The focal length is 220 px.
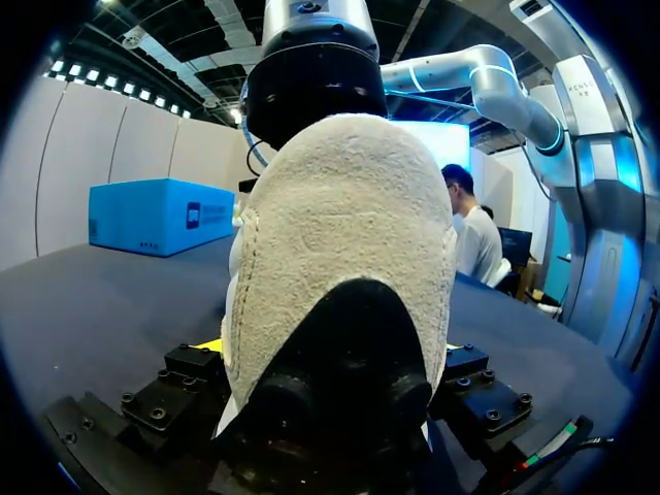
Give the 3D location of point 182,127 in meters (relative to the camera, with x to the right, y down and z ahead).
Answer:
(-1.648, -1.413, 1.748)

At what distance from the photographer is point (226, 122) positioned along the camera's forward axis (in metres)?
4.713

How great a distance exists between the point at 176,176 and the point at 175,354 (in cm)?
265.1

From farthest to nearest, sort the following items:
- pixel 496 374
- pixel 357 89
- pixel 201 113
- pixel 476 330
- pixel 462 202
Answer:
1. pixel 201 113
2. pixel 462 202
3. pixel 476 330
4. pixel 496 374
5. pixel 357 89

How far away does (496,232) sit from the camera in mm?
827

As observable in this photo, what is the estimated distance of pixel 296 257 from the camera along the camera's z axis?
0.053 m

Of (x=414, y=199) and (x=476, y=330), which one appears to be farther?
(x=476, y=330)

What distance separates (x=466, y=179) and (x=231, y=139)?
271.5 cm

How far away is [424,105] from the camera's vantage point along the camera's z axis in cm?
345.0

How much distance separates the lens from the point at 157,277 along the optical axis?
22.3cm

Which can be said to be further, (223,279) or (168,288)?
(223,279)

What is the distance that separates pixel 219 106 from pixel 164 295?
6.274 m

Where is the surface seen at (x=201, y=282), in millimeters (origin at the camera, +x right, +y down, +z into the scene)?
(-161, 38, 244)

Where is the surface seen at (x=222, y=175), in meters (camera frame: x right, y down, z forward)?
(-1.369, -0.992, 2.466)

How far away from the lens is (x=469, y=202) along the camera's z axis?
0.906 m

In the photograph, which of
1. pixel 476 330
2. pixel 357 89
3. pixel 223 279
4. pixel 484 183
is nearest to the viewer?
pixel 357 89

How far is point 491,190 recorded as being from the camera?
6.696 feet

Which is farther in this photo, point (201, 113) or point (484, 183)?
point (201, 113)

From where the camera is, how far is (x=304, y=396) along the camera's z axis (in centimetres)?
4.4

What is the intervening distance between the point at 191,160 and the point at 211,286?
256.3 cm

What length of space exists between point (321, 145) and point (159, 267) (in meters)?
0.335

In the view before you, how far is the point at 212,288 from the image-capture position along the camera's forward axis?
0.760 ft

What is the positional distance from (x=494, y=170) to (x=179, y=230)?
3071 mm
